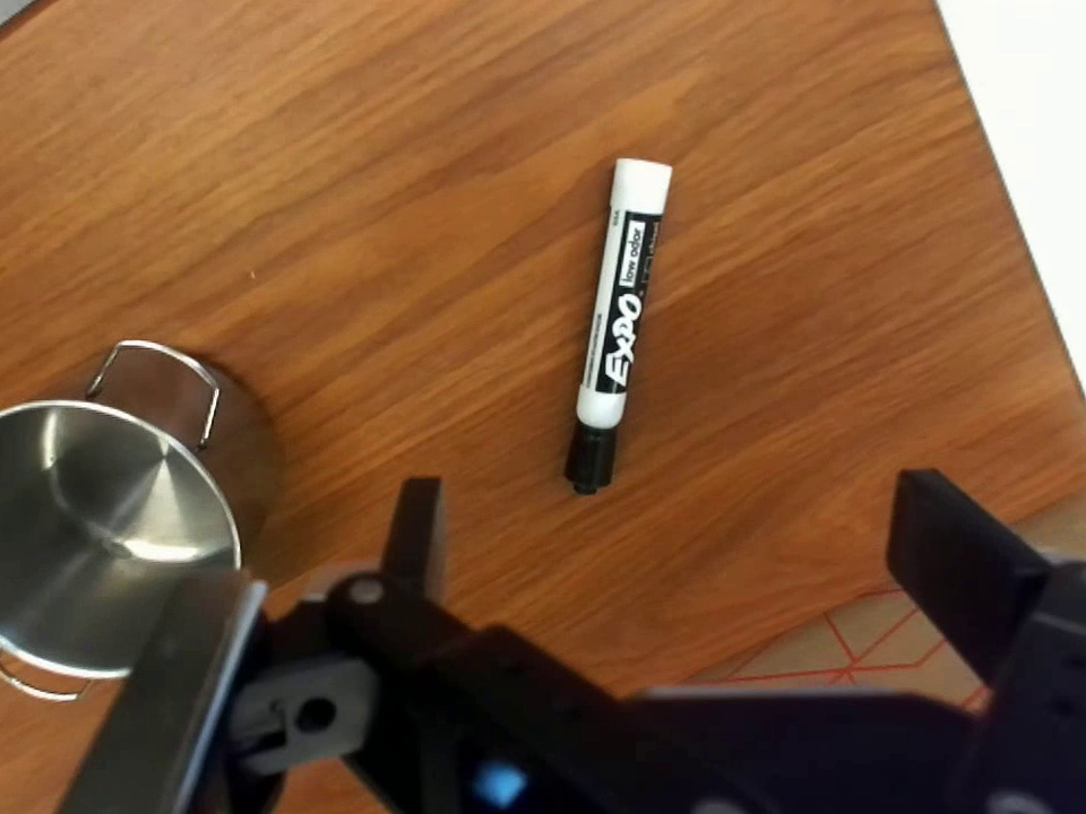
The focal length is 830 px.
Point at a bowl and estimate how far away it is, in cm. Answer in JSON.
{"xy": [28, 499], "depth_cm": 30.5}
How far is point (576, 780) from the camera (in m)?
0.073
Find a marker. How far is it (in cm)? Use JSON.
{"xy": [621, 300], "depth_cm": 28.6}
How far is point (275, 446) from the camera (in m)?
0.314
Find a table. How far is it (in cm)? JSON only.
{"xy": [370, 225], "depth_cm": 28.8}
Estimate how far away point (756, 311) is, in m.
0.301
